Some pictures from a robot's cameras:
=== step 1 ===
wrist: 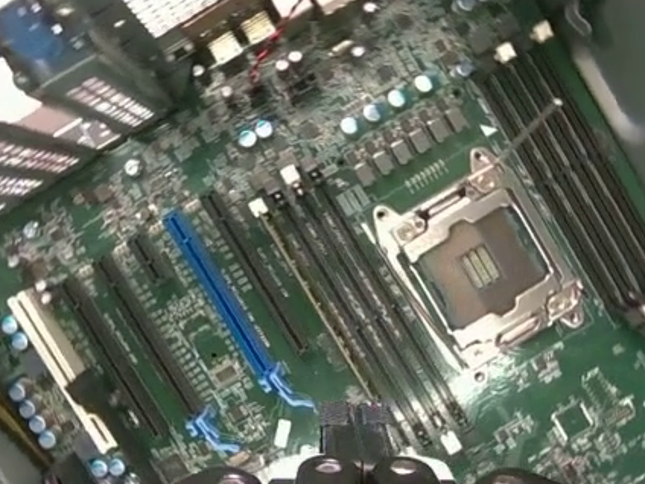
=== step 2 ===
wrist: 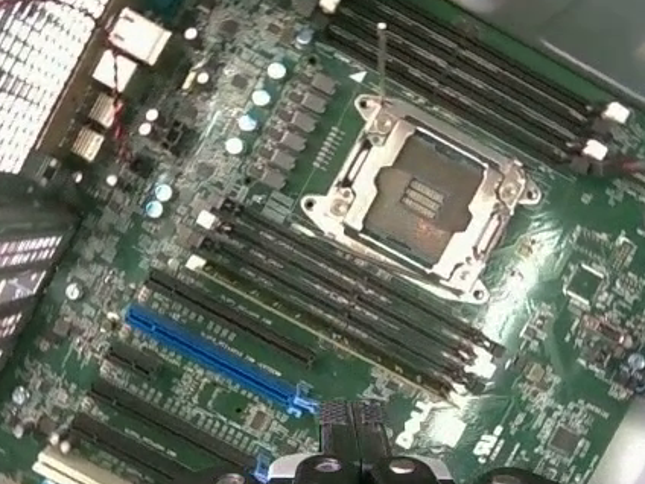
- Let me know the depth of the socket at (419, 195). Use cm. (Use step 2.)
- The depth is 29.4 centimeters.
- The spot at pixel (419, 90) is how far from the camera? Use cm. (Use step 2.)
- It's 29.0 centimeters away.
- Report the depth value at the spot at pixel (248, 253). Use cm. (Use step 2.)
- Somewhere near 29.4 centimeters.
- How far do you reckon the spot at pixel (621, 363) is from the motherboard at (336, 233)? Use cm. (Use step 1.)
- It comes to 15.8 centimeters.
